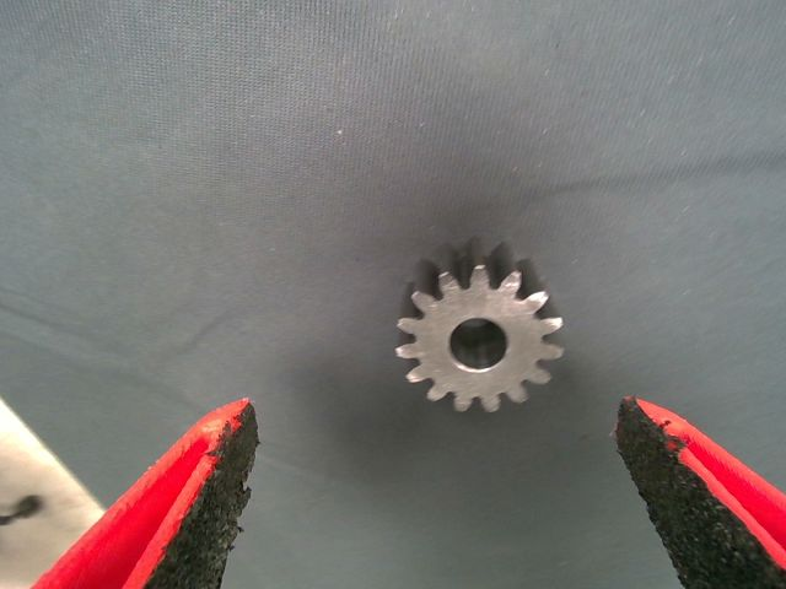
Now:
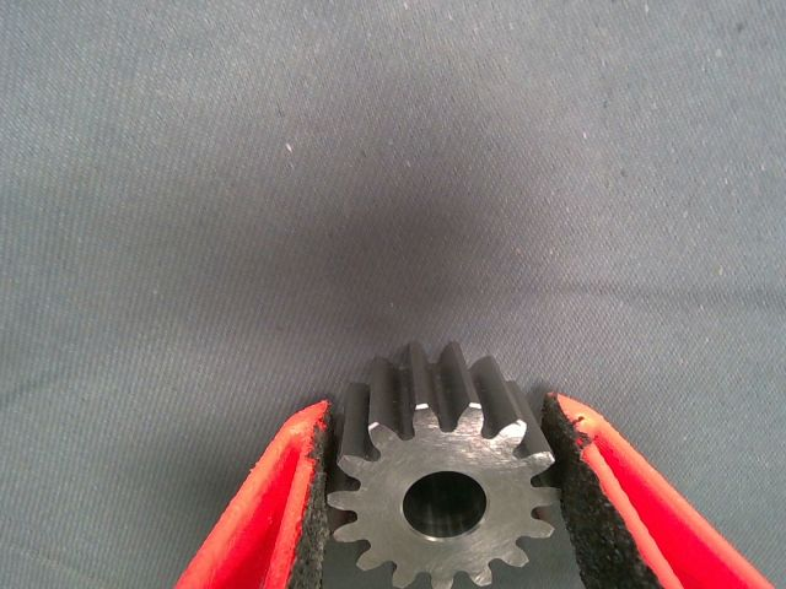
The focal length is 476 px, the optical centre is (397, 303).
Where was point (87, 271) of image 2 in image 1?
[229, 244]
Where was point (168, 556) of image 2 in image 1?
[314, 436]
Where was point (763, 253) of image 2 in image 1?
[717, 129]
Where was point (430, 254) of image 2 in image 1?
[451, 185]
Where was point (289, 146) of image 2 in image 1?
[339, 131]
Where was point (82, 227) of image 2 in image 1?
[221, 215]
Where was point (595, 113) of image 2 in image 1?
[550, 54]
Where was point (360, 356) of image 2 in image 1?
[417, 269]
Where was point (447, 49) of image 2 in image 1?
[432, 37]
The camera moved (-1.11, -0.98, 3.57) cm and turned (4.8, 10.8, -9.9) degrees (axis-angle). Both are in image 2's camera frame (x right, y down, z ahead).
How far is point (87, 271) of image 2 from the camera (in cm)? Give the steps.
Match in image 1: (229, 244)
Lens distortion: small
Corrected for the turn = (229, 244) rotated by (-4.8, -10.8, 9.9) degrees = (133, 242)
Shift in x = 133 - 87 = 46 px
Pixels from centre = 133 - 397 = -264 px
Depth = (focal length * move right - pixels from centre * move ahead) / shift = (476 * (-1.11) - (-264) * 3.57) / 46 = (-528.36 - (-942.48)) / 46 = 414.12 / 46 = 9.0 cm
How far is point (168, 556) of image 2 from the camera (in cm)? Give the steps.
Match in image 1: (314, 436)
Lens distortion: small
Corrected for the turn = (314, 436) rotated by (-4.8, -10.8, 9.9) degrees = (186, 463)
Shift in y = 463 - 556 = -93 px
Pixels from centre = 463 - 303 = 160 px
Depth = (focal length * move down - pixels from centre * move ahead) / shift = (476 * (-0.98) - 160 * 3.57) / (-93) = (-466.48 - 571.2) / (-93) = -1037.68 / (-93) = 11.2 cm
